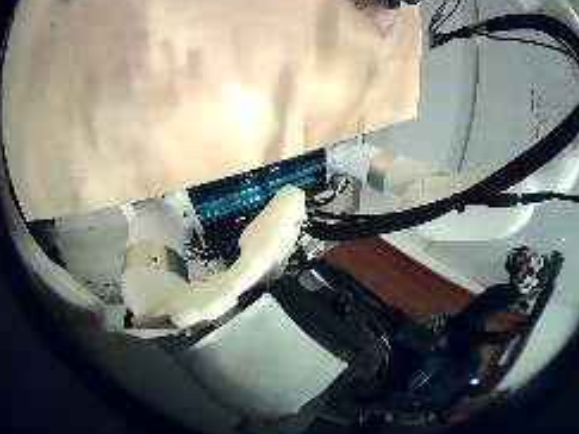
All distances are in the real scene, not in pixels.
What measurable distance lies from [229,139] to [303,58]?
0.618 feet

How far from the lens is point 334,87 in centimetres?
28.1

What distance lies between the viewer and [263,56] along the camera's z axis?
7.68 inches

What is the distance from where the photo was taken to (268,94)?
0.788 ft

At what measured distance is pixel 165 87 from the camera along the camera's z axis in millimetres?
176

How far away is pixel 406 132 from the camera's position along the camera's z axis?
0.919 metres

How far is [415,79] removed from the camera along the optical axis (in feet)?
1.299

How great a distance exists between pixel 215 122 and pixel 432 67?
44.09 inches

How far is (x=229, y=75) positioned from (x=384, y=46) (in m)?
0.398

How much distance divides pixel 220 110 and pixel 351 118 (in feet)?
0.940

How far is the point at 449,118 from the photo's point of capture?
654 millimetres

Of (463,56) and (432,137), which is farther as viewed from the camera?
(432,137)

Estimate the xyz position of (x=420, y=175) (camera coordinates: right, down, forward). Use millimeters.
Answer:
(234, -53, 275)

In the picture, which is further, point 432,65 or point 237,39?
point 432,65

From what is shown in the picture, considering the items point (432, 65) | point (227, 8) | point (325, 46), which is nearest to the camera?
point (227, 8)

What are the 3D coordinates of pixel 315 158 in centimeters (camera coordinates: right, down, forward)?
(6.2, -13.6, 42.0)

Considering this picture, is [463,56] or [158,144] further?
[463,56]

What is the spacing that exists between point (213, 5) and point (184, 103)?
14.5 cm

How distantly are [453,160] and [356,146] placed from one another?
2.898 ft

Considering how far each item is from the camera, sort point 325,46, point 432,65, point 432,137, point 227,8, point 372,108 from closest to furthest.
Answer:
point 227,8
point 325,46
point 372,108
point 432,65
point 432,137

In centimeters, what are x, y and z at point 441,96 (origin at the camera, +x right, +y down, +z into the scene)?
(84.3, -55.5, 60.9)

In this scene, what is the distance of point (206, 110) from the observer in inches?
8.67

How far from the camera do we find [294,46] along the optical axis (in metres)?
0.199
